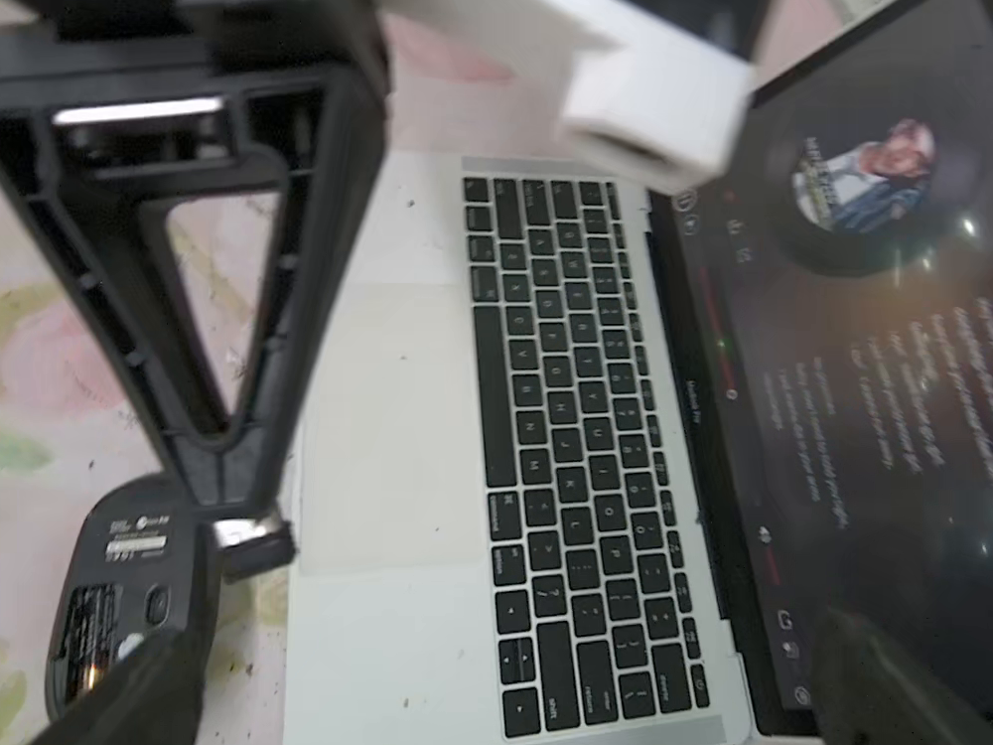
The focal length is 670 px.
The gap between the jaw tips and the laptop is about 27.1 centimeters.
